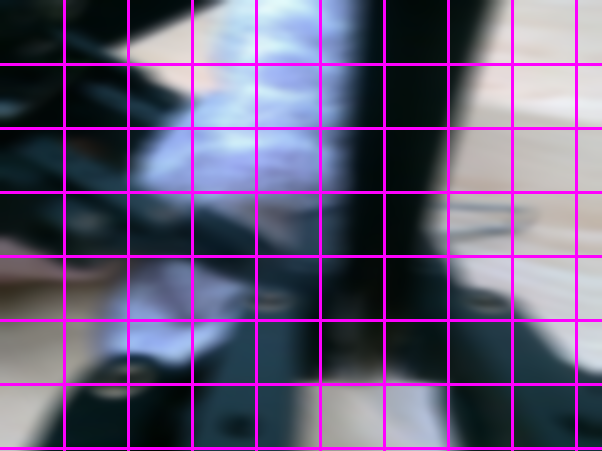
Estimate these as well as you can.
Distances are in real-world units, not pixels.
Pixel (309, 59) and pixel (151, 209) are 0.07 meters apart.
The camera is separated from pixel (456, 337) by 0.07 meters.
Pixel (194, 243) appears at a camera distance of 0.14 meters.
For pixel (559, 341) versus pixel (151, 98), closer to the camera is pixel (559, 341).
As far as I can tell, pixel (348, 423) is 0.13 meters from the camera.
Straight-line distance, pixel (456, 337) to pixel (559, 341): 0.10 meters.
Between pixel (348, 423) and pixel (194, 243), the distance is 0.08 meters.
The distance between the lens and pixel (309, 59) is 0.13 meters.
